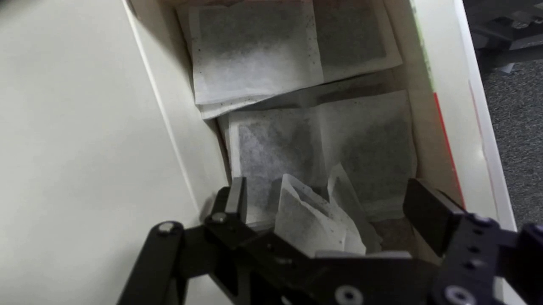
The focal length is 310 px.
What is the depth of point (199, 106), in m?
0.198
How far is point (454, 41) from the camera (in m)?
0.248
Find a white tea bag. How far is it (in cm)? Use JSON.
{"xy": [255, 48], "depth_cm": 19.0}
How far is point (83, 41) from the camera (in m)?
0.144
